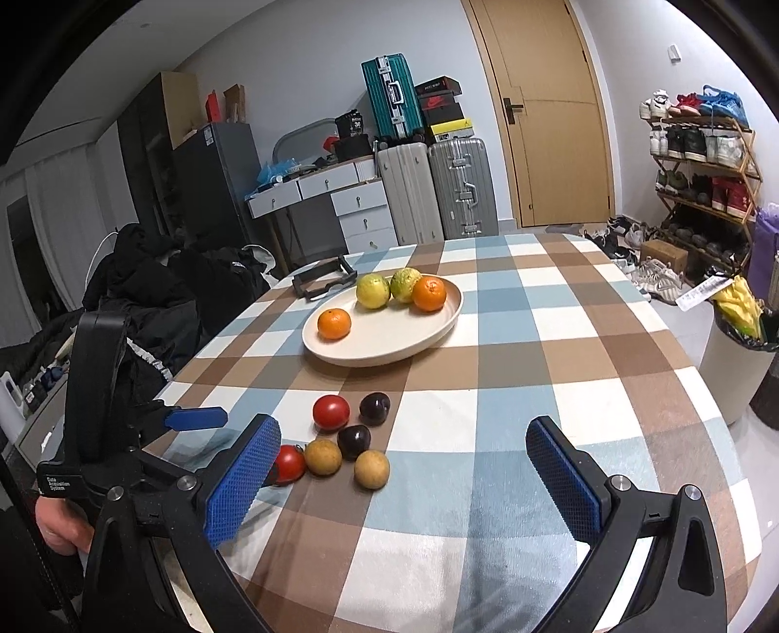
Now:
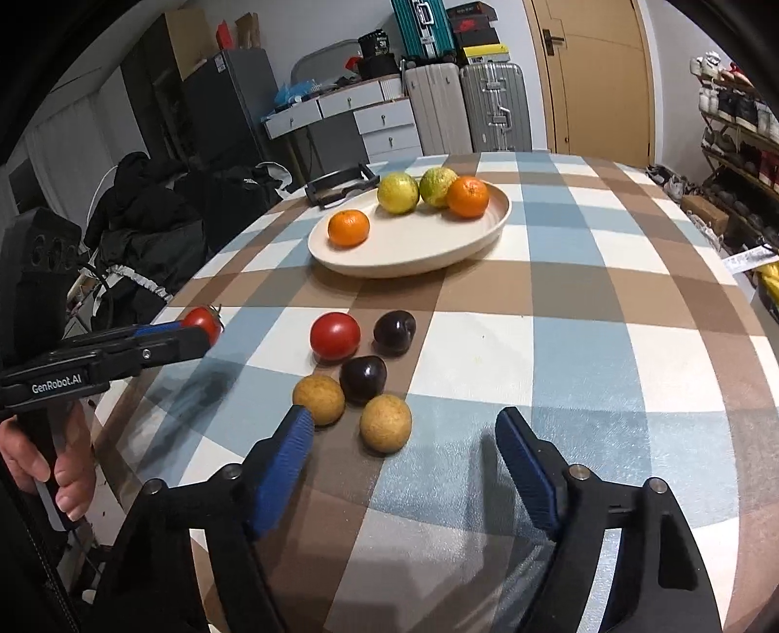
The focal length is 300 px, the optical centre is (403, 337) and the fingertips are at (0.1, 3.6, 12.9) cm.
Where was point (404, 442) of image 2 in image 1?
[385, 481]
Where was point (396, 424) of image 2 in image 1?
[379, 467]
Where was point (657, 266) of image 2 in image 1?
[587, 331]
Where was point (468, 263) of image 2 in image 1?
[429, 351]
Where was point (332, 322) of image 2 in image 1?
[329, 402]
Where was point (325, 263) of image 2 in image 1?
[317, 354]
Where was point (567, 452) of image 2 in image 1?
[502, 481]
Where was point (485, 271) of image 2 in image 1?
[442, 357]
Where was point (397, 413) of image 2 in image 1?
[379, 461]
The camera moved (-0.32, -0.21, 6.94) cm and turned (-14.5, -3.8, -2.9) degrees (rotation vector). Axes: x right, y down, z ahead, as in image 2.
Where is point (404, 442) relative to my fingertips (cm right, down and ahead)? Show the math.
In image 1: (385, 481)
Lens distortion: too large to triangulate
Depth ≈ 13.0 cm
Right of the camera ≈ 0.0 cm
Down from the camera ≈ 4.8 cm
From the fingertips = (right, down, depth) − fingertips = (0.0, 4.8, 13.0) − (0.1, 3.6, 12.9) = (-0.1, 1.2, 0.1) cm
If I closed now, would that point be between the fingertips? maybe
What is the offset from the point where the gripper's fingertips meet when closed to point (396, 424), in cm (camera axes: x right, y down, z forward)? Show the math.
In image 1: (379, 467)
Lens distortion: too large to triangulate
Depth ≈ 12.6 cm
Right of the camera = (x − centre x) × depth / focal length = (396 − 403) × 12.6 / 300 = -0.3 cm
Down from the camera = (y − centre y) × depth / focal length = (424 − 337) × 12.6 / 300 = 3.7 cm
From the fingertips = (right, down, depth) − fingertips = (-0.3, 3.7, 12.6) − (0.1, 3.6, 12.9) = (-0.4, 0.1, -0.3) cm
If I closed now, would that point be between the fingertips? yes
